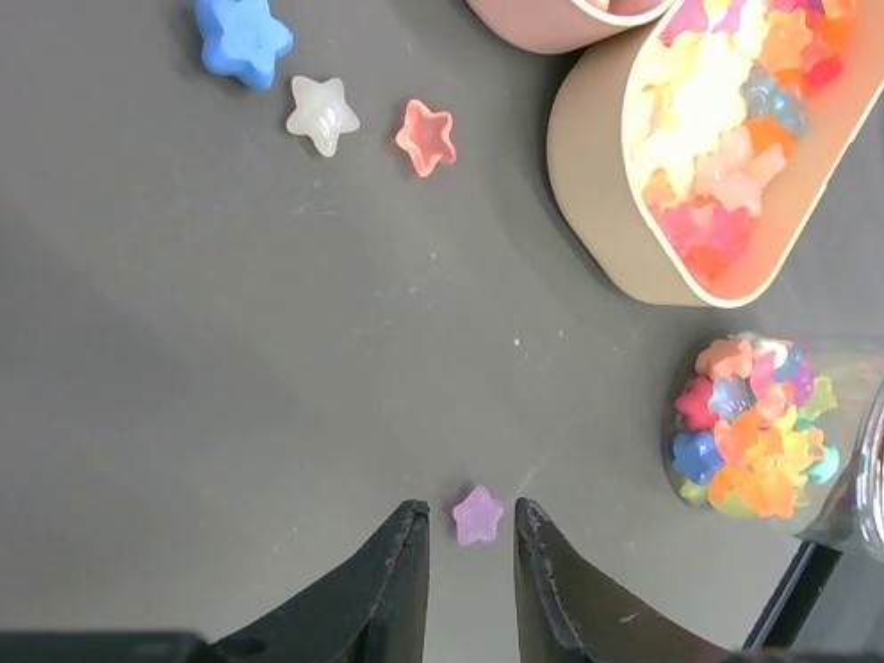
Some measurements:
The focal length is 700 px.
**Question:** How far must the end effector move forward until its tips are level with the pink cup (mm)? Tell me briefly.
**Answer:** Around 147 millimetres to go.

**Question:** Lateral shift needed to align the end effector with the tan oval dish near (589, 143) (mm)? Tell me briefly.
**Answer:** 37 millimetres to the right.

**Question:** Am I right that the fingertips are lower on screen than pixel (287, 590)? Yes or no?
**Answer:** No.

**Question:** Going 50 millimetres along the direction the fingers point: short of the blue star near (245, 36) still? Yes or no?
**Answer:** Yes.

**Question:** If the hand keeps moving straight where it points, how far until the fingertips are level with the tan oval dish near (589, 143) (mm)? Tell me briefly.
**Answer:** The tan oval dish near (589, 143) is 131 millimetres ahead.

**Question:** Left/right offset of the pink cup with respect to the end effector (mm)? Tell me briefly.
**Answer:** Approximately 19 millimetres to the right.

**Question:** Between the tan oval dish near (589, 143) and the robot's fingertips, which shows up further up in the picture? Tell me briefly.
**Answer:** In the picture, the tan oval dish near (589, 143) appears further up.

